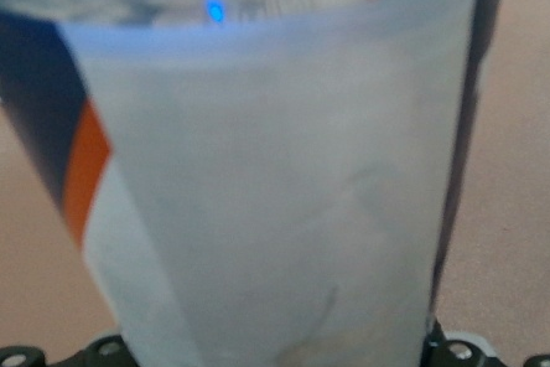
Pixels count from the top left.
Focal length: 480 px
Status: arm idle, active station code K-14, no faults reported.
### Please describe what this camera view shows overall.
A large, pale grey-white object fills most of the view, with a dark blue and orange area on its left side and a small bright blue spot near the top. A plain pinkish-tan surface shows on both sides. Black parts with metal screws, probably from the gripper, are visible at the bottom corners.

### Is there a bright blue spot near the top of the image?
Yes, there is a small bright blue spot near the top.

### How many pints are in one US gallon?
Eight pints

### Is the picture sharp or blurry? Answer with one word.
Blurry

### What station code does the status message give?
The active station code is K-14.

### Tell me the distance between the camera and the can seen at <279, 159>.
Around 3 inches.

